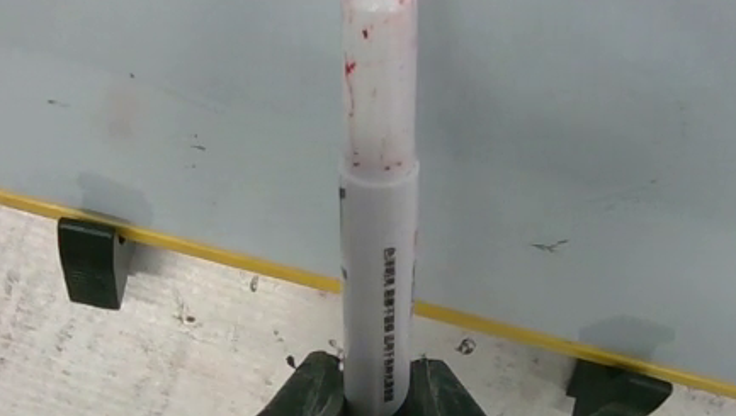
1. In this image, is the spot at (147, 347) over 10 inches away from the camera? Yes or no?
no
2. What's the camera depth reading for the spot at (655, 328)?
6.7 inches
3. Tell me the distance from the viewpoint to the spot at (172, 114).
5.5 inches
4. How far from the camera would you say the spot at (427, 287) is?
7.0 inches
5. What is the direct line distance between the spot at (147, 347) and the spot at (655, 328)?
5.5 inches
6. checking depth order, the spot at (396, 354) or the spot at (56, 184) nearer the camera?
the spot at (396, 354)
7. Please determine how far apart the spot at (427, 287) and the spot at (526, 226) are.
1.6 inches
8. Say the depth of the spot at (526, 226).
5.7 inches
